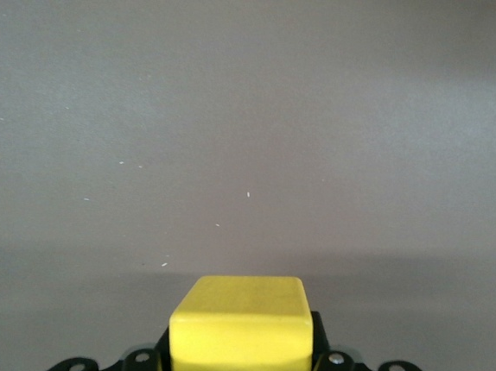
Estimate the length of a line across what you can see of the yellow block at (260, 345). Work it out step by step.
Physical span ≈ 5.0 cm
Edge pixels: (170, 345), (312, 345)
Span in the image = 312 - 170 = 142 px
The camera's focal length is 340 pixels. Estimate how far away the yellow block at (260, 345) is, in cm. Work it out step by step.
Depth = focal length × physical span / span in the image = 340 × 5.0 / 142 = 12.0 cm
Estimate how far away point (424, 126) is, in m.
0.249
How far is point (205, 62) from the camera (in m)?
0.232
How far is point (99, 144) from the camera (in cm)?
23.0
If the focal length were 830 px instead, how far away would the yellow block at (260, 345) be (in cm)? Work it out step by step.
Depth = focal length × physical span / span in the image = 830 × 5.0 / 142 = 29.2 cm
